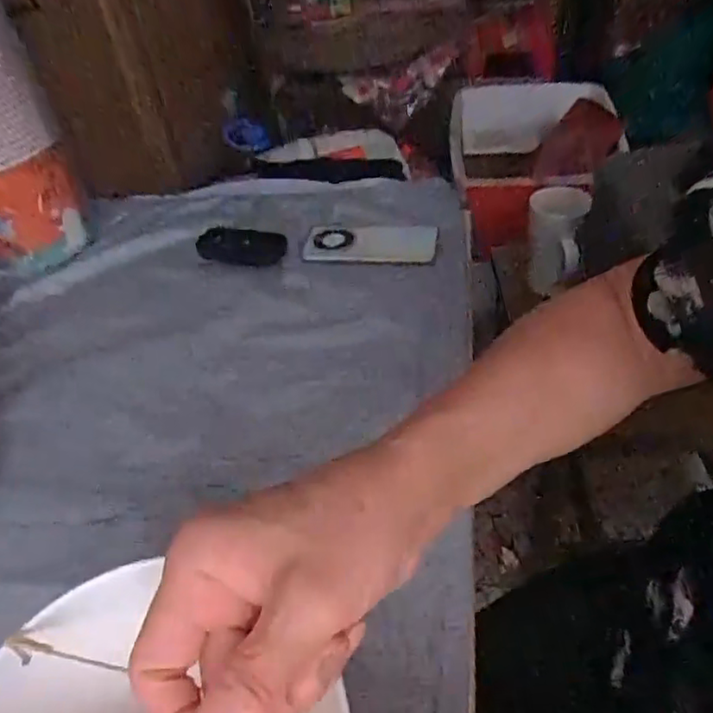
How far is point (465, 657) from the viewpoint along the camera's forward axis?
1.241 feet

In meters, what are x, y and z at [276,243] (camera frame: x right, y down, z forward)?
(-0.098, -0.139, 0.739)

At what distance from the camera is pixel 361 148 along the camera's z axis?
1.277 metres

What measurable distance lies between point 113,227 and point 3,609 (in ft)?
1.640

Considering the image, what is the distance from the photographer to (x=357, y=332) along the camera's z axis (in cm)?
61.8

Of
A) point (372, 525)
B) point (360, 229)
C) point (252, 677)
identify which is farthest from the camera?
point (360, 229)

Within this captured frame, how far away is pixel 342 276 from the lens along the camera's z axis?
27.77 inches

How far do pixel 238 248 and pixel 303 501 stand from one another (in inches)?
21.99

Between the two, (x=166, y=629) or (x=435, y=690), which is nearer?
(x=166, y=629)

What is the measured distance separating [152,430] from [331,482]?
0.362 metres

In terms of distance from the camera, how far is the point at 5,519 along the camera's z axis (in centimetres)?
47.6

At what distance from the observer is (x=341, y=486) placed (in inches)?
8.74

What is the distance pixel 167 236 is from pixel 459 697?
606 millimetres

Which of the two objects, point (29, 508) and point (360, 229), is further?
point (360, 229)

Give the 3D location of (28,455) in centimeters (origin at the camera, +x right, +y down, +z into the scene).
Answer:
(-28.4, 8.6, 52.1)

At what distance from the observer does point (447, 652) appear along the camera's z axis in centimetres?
38.0

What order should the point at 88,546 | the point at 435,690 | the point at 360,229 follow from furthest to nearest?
the point at 360,229 > the point at 88,546 > the point at 435,690

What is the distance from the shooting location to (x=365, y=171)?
1269 millimetres

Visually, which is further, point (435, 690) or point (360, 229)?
point (360, 229)

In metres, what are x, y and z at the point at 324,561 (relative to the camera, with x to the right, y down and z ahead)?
(-0.011, 0.069, 0.202)

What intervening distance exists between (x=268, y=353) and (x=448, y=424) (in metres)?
0.371

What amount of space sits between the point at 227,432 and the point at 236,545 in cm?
33.0

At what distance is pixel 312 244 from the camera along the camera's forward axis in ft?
2.447
